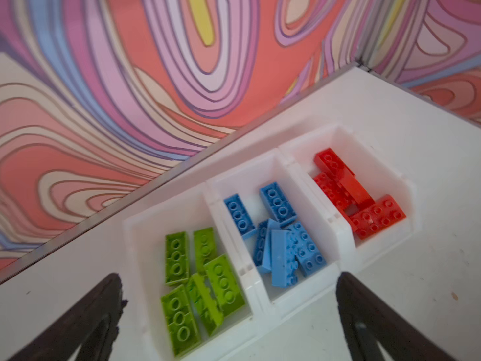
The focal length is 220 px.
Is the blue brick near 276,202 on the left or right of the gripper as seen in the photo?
Right.
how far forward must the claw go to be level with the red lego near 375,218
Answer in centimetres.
17.7 centimetres.
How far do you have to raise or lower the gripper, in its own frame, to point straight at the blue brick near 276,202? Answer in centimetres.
Down 12.9 centimetres.
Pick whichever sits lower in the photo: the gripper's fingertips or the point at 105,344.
The point at 105,344.
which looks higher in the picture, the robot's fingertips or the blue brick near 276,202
The blue brick near 276,202.
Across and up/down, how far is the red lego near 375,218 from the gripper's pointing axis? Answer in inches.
Right 8.1 inches, down 4.6 inches.
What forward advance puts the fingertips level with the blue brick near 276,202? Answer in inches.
9.0 inches.
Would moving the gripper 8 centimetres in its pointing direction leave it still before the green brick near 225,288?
Yep.
